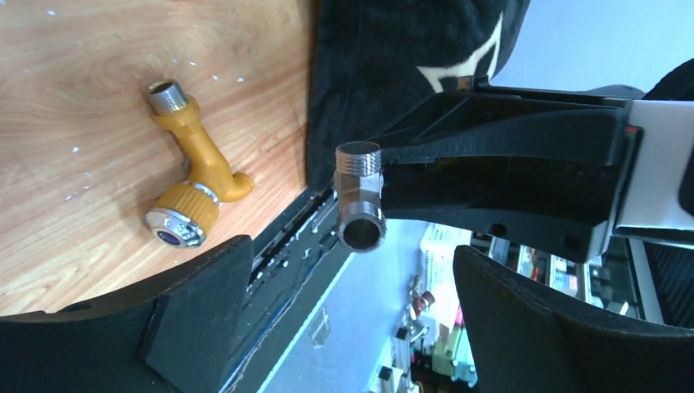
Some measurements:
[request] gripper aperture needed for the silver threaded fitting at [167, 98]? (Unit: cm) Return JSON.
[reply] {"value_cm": 2.0}
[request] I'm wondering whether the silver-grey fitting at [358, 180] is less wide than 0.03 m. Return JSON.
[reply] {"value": true}
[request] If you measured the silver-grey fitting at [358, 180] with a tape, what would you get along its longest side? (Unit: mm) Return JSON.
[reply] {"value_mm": 50}
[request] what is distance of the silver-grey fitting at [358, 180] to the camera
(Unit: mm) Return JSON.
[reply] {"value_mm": 152}
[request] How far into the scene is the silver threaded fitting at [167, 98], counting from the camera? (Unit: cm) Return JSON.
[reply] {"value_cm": 21.0}
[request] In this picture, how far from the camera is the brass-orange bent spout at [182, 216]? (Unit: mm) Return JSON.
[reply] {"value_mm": 216}
